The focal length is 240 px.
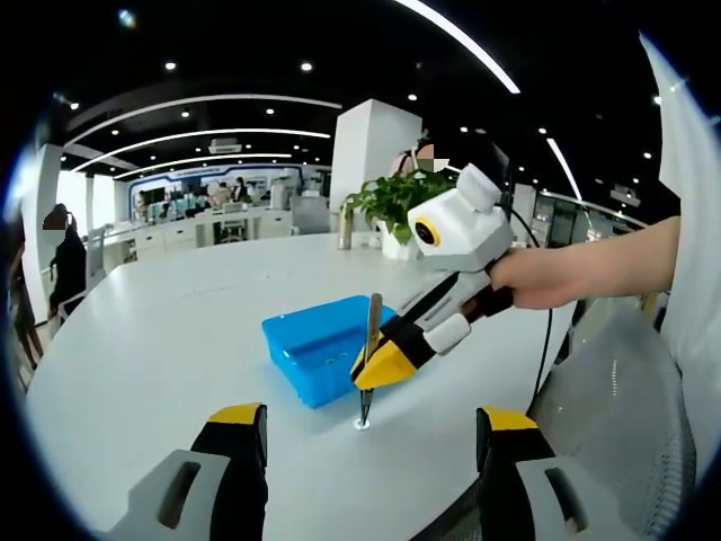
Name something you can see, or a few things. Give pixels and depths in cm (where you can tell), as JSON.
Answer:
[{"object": "tweezers", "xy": [370, 320]}, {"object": "container", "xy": [310, 349], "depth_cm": 31.3}, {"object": "washer", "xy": [361, 425], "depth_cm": 21.2}]

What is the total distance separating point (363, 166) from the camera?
8.996ft

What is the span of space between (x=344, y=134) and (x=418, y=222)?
358.4cm

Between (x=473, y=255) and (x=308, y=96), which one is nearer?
(x=473, y=255)

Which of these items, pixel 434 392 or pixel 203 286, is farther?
pixel 203 286

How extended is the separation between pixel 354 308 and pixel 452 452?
0.247 m

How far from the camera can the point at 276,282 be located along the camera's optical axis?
55.0 centimetres

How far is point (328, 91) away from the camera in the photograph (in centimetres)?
241.7

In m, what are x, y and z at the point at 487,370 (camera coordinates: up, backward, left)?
(-0.113, -0.303, -0.164)

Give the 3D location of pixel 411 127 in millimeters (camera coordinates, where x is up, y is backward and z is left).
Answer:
(2357, -2795, -544)

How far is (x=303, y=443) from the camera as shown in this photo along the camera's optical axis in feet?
0.605

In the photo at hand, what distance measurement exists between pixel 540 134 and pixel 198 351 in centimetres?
404.7

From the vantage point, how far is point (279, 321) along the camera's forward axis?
28.5 centimetres

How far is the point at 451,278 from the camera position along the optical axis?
0.688 feet

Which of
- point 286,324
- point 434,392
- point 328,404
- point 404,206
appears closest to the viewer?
point 328,404

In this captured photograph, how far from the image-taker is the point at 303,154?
14.750 feet

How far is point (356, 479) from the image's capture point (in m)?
0.155

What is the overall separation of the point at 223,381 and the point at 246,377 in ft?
0.103
